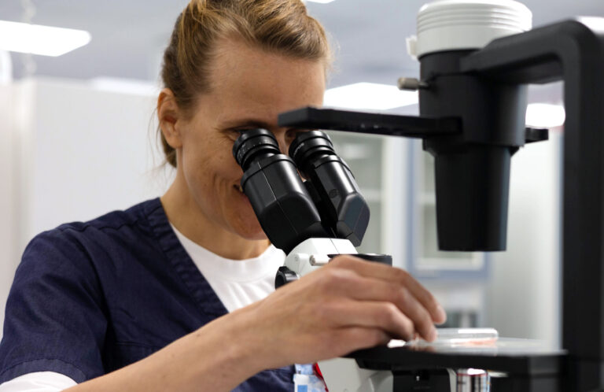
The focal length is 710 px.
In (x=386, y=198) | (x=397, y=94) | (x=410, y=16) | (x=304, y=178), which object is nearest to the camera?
(x=304, y=178)

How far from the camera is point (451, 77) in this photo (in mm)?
622

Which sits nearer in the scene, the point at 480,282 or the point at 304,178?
the point at 304,178

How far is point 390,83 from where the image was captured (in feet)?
18.2

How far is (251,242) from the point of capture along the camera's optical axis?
1.22 meters

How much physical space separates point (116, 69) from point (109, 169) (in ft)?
14.0

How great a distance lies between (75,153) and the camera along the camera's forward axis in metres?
1.82

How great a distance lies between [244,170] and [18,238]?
1.11 m

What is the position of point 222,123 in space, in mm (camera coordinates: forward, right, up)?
(1026, -113, 104)

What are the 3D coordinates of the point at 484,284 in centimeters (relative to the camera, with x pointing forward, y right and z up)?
(360, 92, -45)

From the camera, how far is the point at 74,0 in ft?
13.0

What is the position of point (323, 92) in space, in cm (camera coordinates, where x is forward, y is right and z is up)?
(108, 3, 16)

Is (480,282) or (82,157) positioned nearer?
(82,157)

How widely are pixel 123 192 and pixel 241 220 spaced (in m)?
0.90

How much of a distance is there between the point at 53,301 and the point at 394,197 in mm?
2492

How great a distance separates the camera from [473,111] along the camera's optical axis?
24.0 inches

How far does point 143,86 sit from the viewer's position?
7.73 feet

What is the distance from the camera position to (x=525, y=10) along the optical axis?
65 cm

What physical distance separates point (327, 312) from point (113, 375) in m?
0.32

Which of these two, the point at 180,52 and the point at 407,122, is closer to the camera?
the point at 407,122

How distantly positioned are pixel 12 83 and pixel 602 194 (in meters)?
1.67

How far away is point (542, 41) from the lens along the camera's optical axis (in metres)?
0.56

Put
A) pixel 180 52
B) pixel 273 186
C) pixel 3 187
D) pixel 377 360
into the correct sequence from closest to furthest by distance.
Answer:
pixel 377 360, pixel 273 186, pixel 180 52, pixel 3 187
